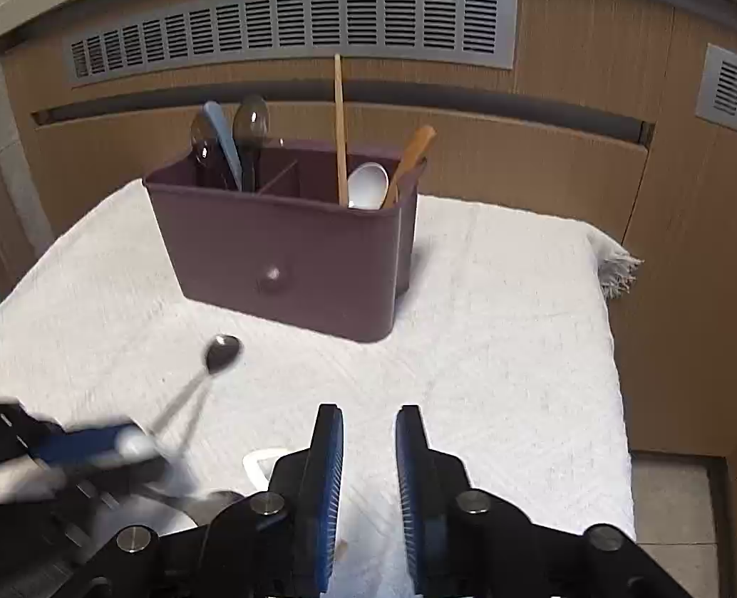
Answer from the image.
A string stretched from the spot at pixel column 222, row 411 to the spot at pixel column 212, row 63 would measure 0.391 m.
In the comparison between the spot at pixel column 222, row 411 and the spot at pixel column 352, row 70, the closer to the camera is the spot at pixel column 222, row 411.
The range from the camera to the spot at pixel column 212, row 63 is 0.428 m.
From the camera, the spot at pixel column 698, row 500 is more distant than the spot at pixel column 668, row 280 by 0.197 m.
Judging by eye, the spot at pixel column 251, row 49 is 0.409 m from the camera.
The spot at pixel column 251, row 49 and the spot at pixel column 698, row 500 are 1.073 m apart.
The spot at pixel column 352, row 70 lies at a distance from the spot at pixel column 48, row 60 of about 0.495 m.
